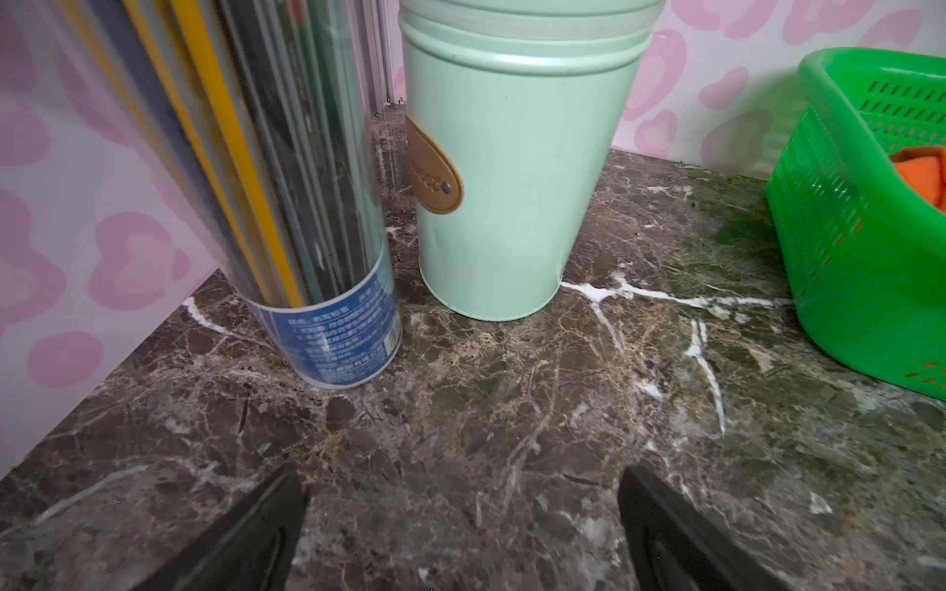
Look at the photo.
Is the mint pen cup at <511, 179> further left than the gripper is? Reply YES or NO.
NO.
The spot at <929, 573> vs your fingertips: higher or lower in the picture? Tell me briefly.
The spot at <929, 573> is lower in the picture.
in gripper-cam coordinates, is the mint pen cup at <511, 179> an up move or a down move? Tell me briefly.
Up from the camera's view.
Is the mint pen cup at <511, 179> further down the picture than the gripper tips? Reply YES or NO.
NO.
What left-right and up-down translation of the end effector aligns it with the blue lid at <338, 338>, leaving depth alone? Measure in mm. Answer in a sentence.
You'd go 58 millimetres left and 3 millimetres up.
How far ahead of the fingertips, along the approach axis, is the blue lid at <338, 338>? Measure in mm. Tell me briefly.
Approximately 64 millimetres.
